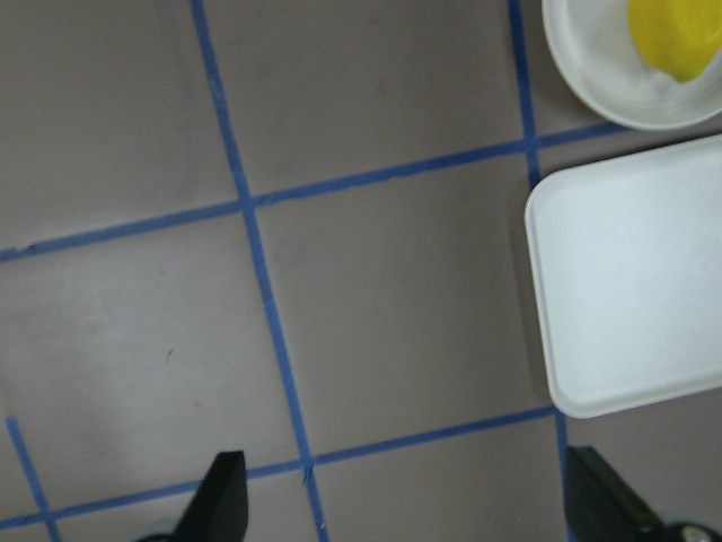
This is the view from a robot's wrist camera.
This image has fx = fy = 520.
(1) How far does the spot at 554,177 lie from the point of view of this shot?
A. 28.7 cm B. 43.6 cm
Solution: B. 43.6 cm
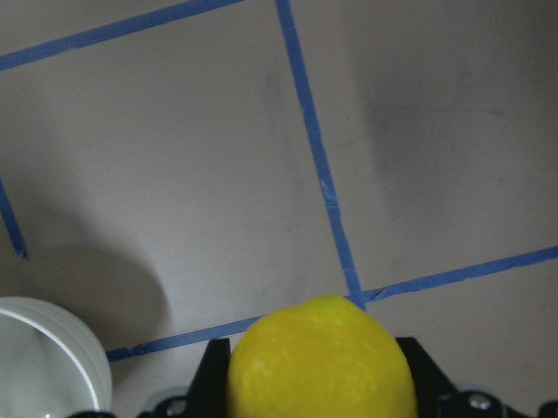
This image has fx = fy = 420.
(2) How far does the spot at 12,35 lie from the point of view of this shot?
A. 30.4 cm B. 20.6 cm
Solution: A. 30.4 cm
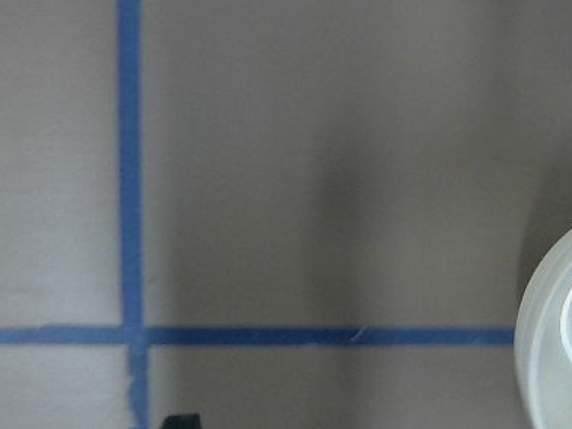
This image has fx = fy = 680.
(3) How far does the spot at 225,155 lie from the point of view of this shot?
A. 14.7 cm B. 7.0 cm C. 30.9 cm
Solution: C. 30.9 cm
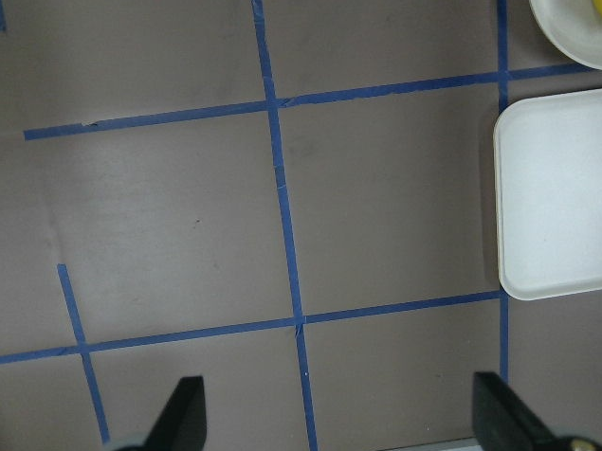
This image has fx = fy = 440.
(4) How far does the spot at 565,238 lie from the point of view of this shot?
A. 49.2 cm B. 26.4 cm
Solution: A. 49.2 cm
